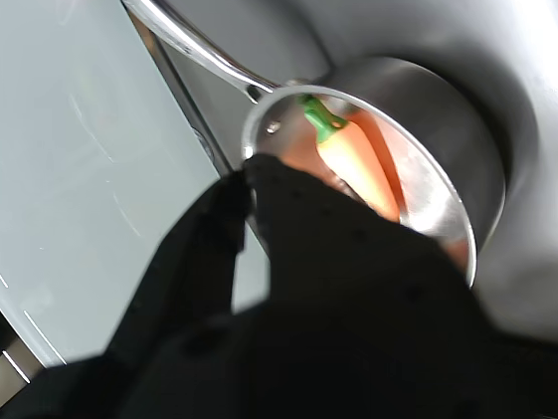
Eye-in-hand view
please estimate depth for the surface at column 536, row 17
About 0.210m.
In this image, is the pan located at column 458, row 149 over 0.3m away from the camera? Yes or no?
No.
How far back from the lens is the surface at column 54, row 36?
The surface at column 54, row 36 sits about 0.446m away.
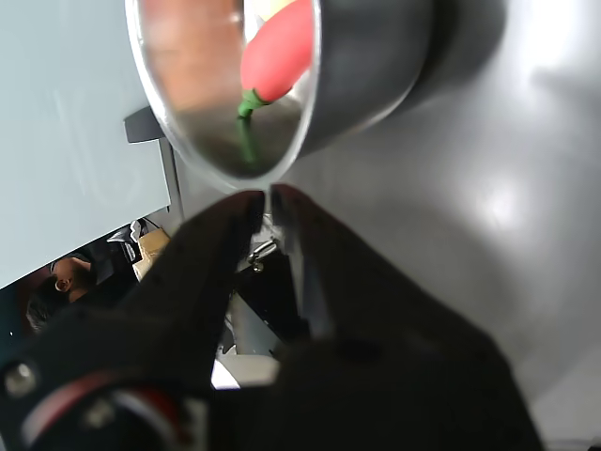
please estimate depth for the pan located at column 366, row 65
About 0.154m.
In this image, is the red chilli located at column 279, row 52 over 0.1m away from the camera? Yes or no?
Yes.
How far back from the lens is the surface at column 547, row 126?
The surface at column 547, row 126 sits about 0.160m away.
